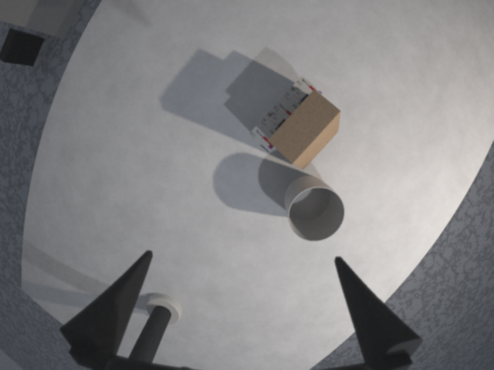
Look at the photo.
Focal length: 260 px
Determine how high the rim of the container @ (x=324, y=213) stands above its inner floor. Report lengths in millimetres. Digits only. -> 85
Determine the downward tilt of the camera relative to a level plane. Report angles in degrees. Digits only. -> 75
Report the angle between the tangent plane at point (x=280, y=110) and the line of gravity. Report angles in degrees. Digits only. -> 90
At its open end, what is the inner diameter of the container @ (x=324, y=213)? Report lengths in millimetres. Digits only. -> 89
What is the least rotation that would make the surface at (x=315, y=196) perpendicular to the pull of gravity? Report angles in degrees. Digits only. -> 0
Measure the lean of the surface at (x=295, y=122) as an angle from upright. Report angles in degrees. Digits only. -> 69
